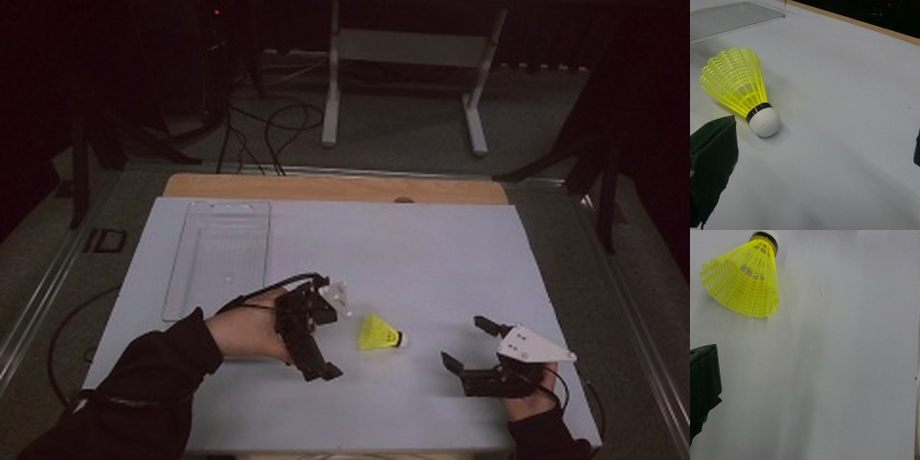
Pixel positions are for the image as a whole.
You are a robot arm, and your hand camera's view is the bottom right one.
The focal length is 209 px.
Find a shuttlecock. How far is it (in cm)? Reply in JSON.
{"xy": [743, 277], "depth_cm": 19.6}
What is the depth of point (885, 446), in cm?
19.1
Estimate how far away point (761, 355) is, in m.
0.193
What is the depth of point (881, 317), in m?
0.214
